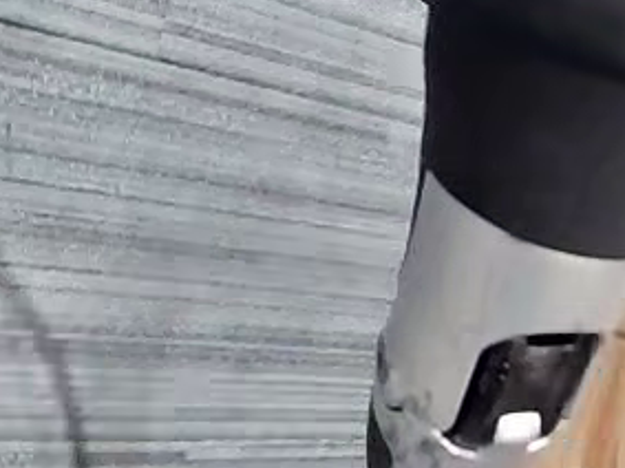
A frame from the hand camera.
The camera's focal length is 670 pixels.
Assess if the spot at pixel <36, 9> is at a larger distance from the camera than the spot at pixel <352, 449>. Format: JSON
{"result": false}
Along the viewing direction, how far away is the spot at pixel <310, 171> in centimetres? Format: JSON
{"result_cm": 57.0}
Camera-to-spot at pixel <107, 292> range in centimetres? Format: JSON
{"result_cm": 52.6}
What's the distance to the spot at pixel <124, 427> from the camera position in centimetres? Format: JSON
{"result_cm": 54.3}
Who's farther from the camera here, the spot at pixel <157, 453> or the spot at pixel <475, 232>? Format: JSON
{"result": "spot at pixel <157, 453>"}
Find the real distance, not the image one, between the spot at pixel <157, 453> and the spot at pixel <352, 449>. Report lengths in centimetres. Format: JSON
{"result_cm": 16.5}
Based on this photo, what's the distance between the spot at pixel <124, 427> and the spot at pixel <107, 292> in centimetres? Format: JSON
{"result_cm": 10.2}
